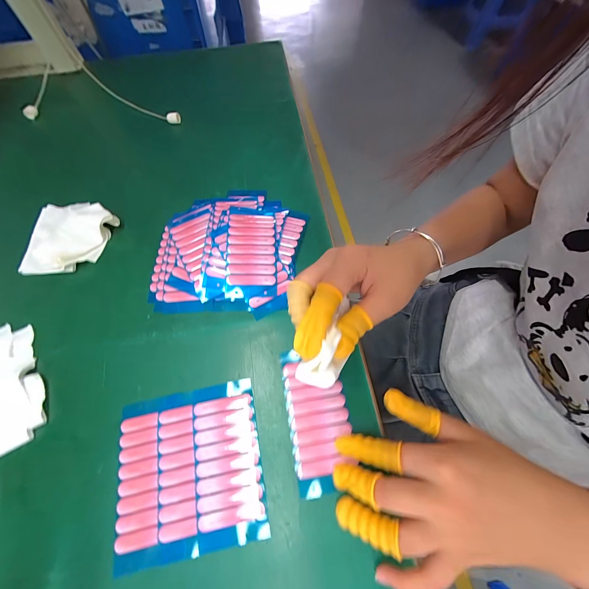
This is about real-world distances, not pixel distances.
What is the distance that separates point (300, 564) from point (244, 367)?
154mm

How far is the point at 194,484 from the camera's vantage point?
0.215m

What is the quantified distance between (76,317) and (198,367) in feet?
0.496

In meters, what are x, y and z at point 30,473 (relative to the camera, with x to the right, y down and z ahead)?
(-0.225, 0.153, 0.222)

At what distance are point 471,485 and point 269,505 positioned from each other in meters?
0.148

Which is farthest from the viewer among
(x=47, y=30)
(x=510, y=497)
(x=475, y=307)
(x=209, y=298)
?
(x=47, y=30)

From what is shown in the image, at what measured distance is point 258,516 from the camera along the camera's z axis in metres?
0.205

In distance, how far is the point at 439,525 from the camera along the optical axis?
16.6 centimetres

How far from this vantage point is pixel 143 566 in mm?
195

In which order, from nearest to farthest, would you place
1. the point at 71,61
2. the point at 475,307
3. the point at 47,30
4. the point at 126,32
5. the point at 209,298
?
the point at 209,298, the point at 475,307, the point at 47,30, the point at 71,61, the point at 126,32

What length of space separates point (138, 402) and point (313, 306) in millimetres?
196

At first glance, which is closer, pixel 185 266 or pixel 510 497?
pixel 510 497

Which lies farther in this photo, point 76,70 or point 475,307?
point 76,70

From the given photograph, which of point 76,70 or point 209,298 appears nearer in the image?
point 209,298

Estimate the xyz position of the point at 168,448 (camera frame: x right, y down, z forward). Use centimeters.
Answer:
(-10.9, 13.4, 22.6)

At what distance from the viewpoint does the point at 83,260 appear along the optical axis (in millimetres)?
305

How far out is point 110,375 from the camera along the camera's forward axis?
256 mm

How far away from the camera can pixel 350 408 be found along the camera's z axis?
0.245m

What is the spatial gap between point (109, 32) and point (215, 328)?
906mm

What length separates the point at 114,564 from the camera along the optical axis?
196mm

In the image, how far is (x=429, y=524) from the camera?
0.167 meters

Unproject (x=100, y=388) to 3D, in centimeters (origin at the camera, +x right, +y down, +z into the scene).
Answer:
(-18.7, 9.1, 25.1)

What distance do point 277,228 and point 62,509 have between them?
12.62 inches
